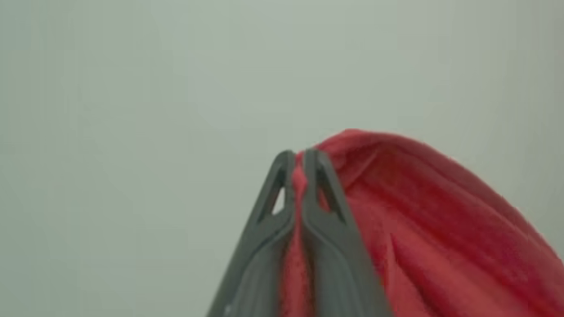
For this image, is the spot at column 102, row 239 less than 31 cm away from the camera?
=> no
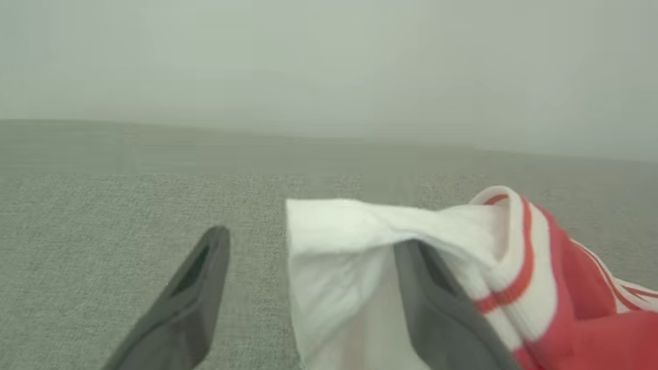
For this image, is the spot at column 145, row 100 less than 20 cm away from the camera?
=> no
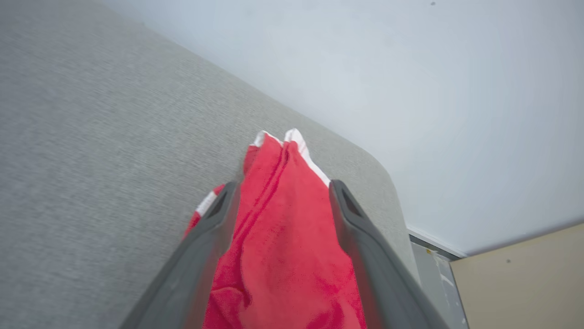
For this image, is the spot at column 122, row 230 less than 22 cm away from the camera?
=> yes
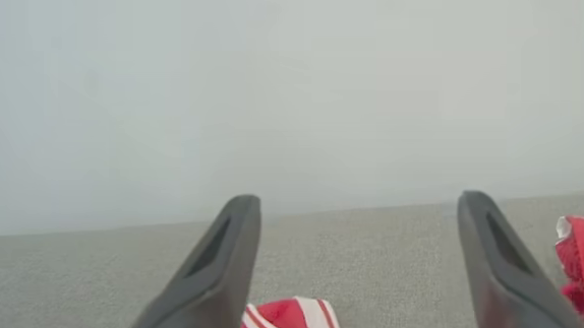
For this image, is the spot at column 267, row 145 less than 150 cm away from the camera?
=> yes
